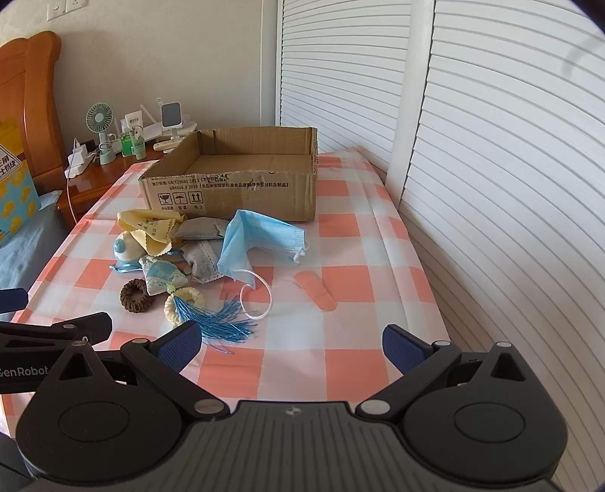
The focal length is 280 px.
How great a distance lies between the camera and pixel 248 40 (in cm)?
85.0

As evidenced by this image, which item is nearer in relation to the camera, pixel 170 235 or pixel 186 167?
pixel 170 235

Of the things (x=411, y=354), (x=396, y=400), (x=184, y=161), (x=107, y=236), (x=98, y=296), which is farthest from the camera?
(x=184, y=161)

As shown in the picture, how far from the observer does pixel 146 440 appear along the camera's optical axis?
4.1cm

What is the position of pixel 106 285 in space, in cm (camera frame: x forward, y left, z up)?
(30.8, 24.3, -3.3)

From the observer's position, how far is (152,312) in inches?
11.00

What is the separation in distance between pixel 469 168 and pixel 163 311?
1.444 feet

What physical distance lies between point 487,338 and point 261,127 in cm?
57.4

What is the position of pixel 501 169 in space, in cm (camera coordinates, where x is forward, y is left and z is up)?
(28.2, -27.3, 11.8)

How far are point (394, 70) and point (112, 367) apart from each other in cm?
60.6

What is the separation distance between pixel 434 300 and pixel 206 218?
12.17 inches

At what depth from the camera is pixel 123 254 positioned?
30.3 centimetres

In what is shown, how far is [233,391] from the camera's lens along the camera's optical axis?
0.218m

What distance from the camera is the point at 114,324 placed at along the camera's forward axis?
0.866 ft

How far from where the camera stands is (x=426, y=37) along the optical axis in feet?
0.982

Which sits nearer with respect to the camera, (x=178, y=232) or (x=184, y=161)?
(x=178, y=232)

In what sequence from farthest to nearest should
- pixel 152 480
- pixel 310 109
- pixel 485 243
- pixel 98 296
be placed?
1. pixel 310 109
2. pixel 485 243
3. pixel 98 296
4. pixel 152 480

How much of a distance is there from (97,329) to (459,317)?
492mm

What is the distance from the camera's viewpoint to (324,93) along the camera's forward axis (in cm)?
70.2

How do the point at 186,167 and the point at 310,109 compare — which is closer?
the point at 186,167

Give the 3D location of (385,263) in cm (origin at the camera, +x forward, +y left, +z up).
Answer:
(33.9, -11.5, -0.5)

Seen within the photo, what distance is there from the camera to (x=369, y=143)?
0.595 m

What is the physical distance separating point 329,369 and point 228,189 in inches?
10.10
